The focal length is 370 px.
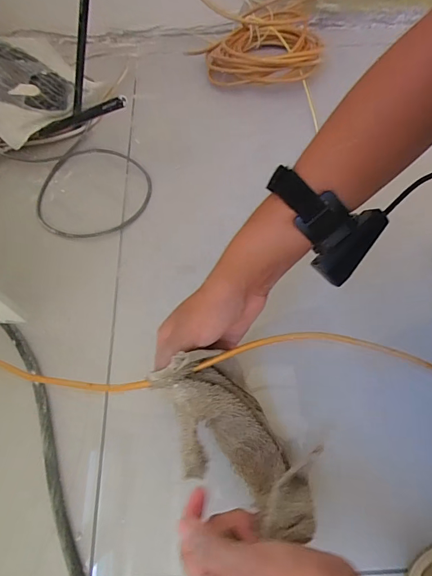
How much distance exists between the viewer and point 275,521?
0.26 metres

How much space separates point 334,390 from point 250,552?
0.739 feet

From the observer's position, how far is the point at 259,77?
611mm

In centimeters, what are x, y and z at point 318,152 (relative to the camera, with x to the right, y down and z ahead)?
(7.4, -9.8, 26.9)

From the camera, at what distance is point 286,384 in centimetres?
42.0

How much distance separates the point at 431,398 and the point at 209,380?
9.77 inches

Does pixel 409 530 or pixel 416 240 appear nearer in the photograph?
pixel 409 530

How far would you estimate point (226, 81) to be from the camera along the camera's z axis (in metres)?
0.63

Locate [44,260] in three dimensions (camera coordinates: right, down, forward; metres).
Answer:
(-0.229, -0.036, 0.494)

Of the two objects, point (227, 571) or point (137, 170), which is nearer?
point (227, 571)

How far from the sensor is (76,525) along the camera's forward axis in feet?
1.17

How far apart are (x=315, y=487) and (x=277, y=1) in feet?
2.50

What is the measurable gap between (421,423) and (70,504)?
36.4 centimetres

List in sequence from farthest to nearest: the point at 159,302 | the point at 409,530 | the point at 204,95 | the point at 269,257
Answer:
the point at 204,95 > the point at 159,302 > the point at 409,530 > the point at 269,257

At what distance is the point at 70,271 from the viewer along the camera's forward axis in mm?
491

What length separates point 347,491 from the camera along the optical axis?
1.194 feet

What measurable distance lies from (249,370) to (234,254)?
17.7 cm

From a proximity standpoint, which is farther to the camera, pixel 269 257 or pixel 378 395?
pixel 378 395

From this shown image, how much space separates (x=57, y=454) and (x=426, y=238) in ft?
1.68

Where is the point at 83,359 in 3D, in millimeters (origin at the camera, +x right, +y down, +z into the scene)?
(-163, 88, 451)

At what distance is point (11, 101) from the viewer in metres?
0.56

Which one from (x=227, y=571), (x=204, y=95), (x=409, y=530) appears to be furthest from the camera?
(x=204, y=95)

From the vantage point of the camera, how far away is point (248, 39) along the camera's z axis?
0.69 m
